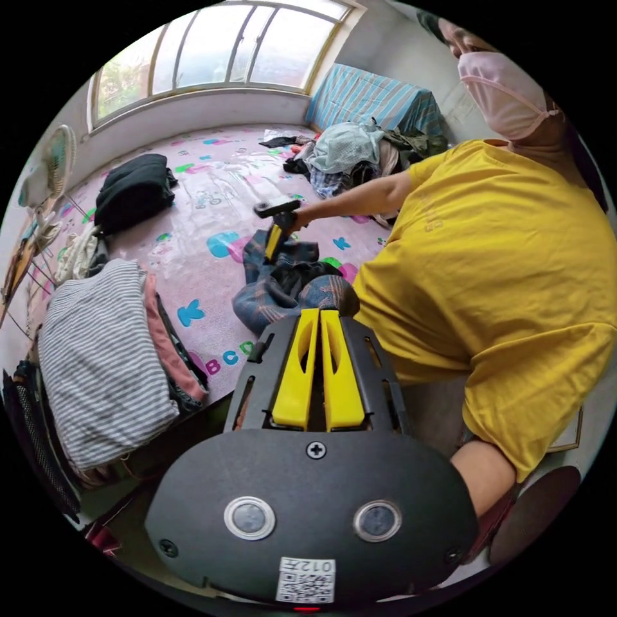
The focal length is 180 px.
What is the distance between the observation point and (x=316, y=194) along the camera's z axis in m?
0.916

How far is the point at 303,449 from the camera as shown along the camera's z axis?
47 millimetres

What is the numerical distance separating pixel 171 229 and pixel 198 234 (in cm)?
14.5

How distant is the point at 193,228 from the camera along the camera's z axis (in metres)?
0.621

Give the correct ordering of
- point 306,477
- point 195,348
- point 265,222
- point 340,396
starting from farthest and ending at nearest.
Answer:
point 265,222
point 195,348
point 340,396
point 306,477

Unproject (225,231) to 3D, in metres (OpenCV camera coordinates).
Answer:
(-0.350, -0.340, 0.657)

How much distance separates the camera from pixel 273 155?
1007 mm

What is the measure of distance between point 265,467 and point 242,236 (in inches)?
30.34

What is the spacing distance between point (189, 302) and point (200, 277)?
0.098 m

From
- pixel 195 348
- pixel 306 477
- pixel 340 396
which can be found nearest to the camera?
pixel 306 477

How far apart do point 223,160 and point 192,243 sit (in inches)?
30.62

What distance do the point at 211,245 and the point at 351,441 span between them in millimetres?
757

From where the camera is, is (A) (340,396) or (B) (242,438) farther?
(A) (340,396)

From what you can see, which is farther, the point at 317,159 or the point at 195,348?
the point at 317,159

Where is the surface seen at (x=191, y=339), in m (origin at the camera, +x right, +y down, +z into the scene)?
(-0.357, 0.076, 0.478)

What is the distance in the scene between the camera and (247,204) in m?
0.746

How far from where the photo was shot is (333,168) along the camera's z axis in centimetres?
81.1

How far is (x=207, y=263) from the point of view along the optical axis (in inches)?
22.99

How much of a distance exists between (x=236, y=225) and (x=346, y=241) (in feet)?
1.656

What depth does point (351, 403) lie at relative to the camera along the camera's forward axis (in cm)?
6.7

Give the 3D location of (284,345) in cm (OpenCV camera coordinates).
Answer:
(-1.3, 1.6, 9.3)

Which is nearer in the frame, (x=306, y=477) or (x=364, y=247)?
(x=306, y=477)

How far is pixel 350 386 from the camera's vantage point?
0.074 m
